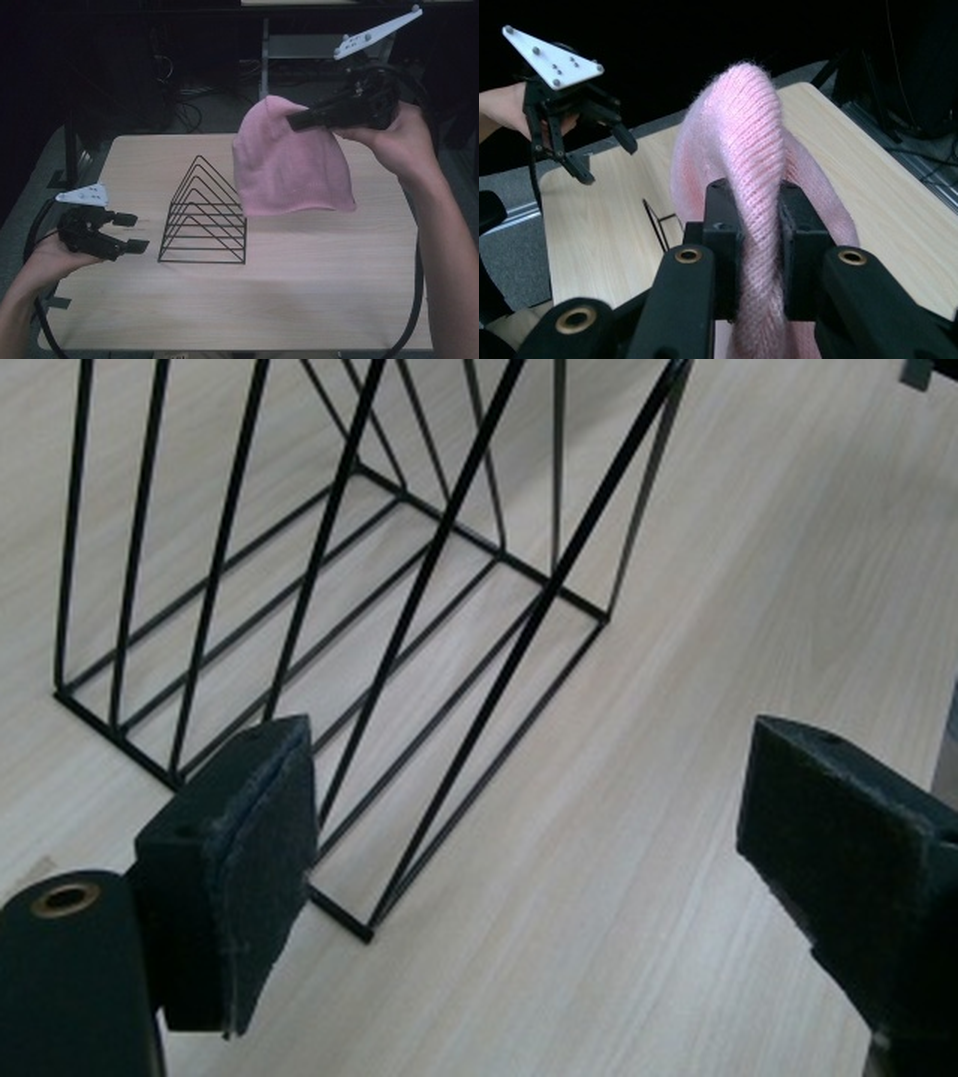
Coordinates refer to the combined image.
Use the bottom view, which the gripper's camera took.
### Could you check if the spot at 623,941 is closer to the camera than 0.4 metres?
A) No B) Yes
B)

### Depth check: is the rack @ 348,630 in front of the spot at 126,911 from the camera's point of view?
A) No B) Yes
A)

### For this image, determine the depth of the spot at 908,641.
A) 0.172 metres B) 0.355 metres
B)

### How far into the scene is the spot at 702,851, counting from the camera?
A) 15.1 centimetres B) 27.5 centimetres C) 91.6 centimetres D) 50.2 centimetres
B)

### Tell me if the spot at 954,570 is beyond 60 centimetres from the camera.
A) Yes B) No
B)

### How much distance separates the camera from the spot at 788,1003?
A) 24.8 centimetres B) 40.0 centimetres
A)

